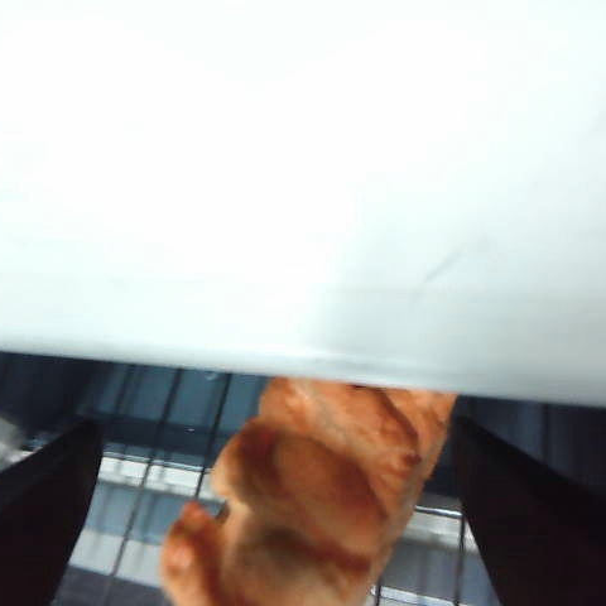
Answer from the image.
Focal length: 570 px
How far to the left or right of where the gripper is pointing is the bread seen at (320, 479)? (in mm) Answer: 11 mm right
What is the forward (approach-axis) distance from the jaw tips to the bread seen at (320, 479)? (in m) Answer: 0.020 m
